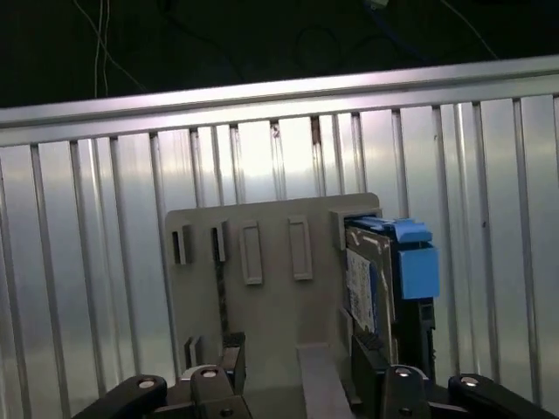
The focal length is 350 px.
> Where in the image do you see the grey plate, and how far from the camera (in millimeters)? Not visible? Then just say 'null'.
(272, 314), 336 millimetres
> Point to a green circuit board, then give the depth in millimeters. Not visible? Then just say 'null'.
null
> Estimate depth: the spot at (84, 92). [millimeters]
It's roughly 1156 millimetres from the lens.
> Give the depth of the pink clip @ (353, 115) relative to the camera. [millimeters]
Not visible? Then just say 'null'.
null
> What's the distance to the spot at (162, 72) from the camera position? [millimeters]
Its depth is about 1152 millimetres.
